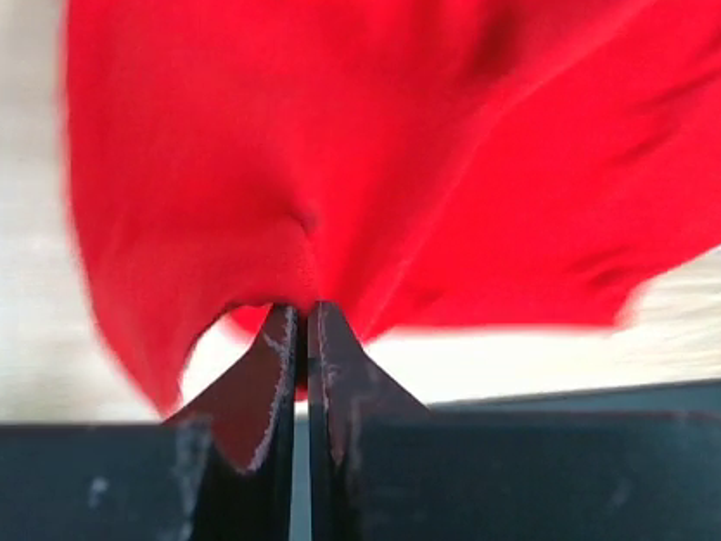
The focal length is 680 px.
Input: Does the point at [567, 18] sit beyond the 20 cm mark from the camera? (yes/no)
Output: yes
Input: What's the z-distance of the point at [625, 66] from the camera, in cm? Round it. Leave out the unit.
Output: 41
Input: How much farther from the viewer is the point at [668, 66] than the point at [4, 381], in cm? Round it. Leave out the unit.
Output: 7
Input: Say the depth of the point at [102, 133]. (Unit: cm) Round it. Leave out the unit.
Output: 32
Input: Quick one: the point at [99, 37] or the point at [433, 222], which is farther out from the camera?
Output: point at [433, 222]
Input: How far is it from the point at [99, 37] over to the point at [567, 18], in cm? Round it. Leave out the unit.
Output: 26
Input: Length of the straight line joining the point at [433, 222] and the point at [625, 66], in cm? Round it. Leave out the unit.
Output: 15
